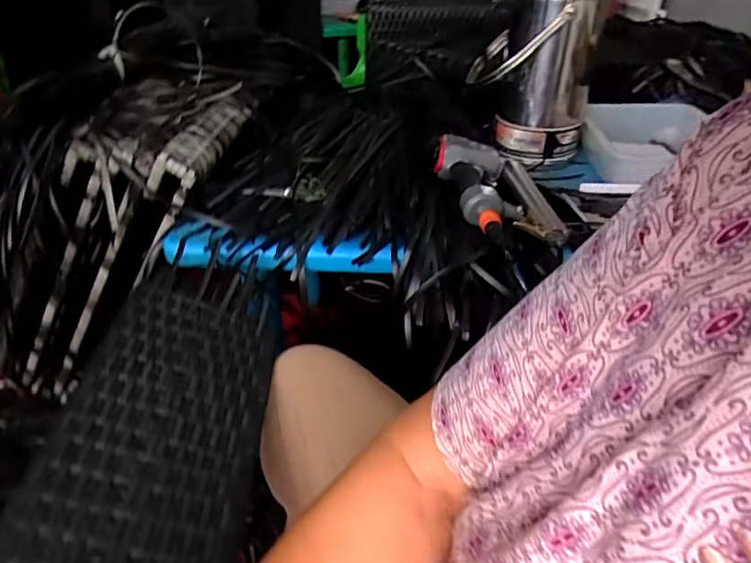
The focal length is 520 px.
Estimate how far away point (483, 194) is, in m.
0.73
